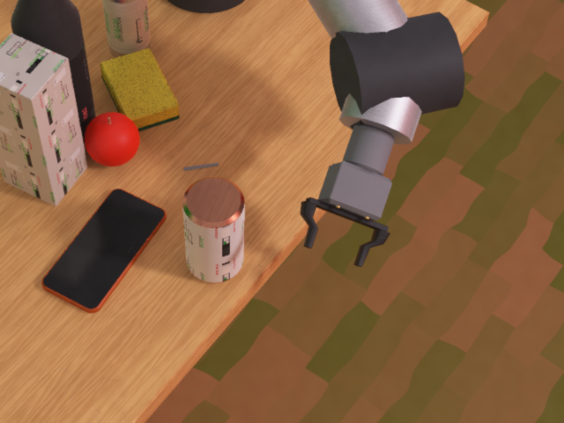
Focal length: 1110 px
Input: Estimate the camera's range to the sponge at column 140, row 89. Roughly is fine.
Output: That's 1.4 m.
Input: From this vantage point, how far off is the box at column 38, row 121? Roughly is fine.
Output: About 1.2 m.
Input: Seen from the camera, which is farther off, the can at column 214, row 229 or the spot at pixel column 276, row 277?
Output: Looks like the spot at pixel column 276, row 277.
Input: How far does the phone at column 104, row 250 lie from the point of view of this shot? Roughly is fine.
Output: 1.3 m from the camera.
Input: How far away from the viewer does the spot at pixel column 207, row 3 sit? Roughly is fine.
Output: That's 1.5 m.
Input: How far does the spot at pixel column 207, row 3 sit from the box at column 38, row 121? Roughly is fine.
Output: It comes to 0.4 m.
